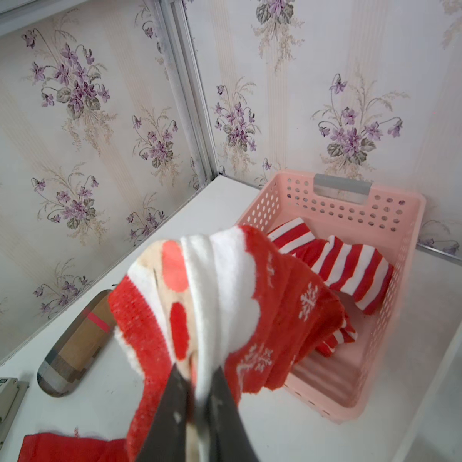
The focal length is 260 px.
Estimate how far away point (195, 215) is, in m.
0.569
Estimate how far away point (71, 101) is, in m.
0.440
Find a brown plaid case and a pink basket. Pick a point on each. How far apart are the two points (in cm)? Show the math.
Brown plaid case: at (71, 357), depth ~ 37.8 cm
Pink basket: at (330, 382), depth ~ 29.9 cm
Difference in the image plane ~ 33.7 cm
Depth difference = 37.8 - 29.9 = 7.9 cm
Total distance = sqrt(difference in the image plane**2 + depth difference**2) = sqrt(33.7**2 + 7.9**2) = 34.6 cm
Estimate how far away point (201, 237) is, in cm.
10.0
